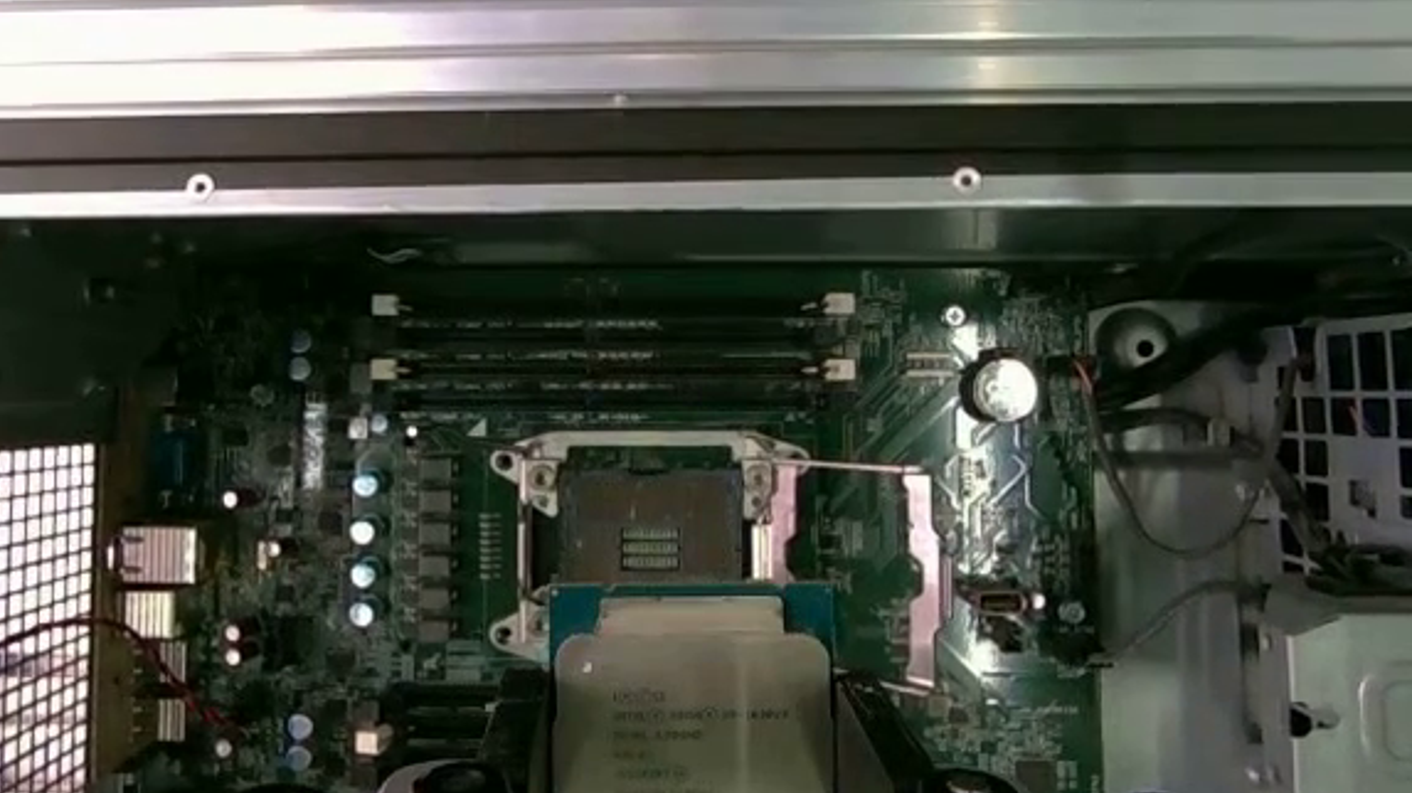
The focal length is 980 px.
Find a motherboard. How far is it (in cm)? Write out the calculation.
Position in the image: (395, 449)
Opposite edges: (130, 527), (1093, 546)
Size in the image = √((1093 - 130)² + (546 - 527)²) = 963 px
Real size ≈ 29.9 cm
Depth = focal length × real size / size in the image = 980 × 29.9 / 963 = 30.4 cm
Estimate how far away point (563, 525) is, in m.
0.315
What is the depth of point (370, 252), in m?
0.303
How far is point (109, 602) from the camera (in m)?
0.292
